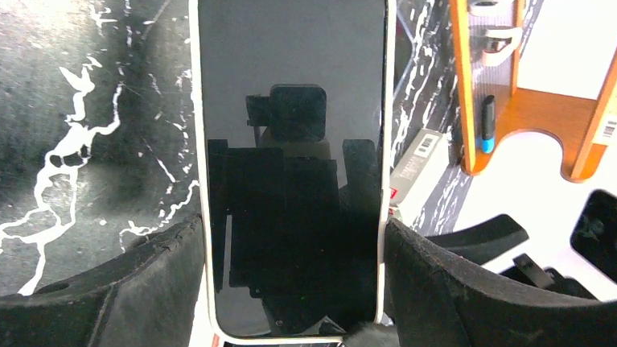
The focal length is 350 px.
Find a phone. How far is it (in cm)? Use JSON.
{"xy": [293, 41], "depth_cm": 11.8}
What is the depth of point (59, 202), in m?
0.157
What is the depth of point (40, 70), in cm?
13.6
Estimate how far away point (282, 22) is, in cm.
11.7
